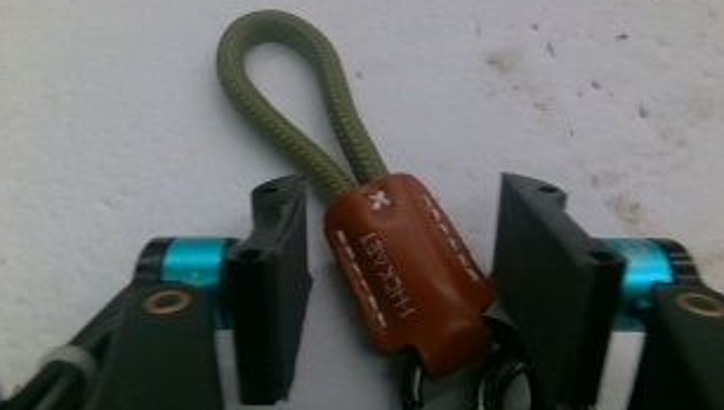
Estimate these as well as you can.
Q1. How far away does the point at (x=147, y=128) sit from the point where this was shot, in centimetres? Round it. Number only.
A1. 12

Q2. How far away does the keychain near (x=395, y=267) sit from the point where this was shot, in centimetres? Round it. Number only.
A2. 10

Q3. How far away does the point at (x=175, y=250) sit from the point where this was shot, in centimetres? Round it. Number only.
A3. 8

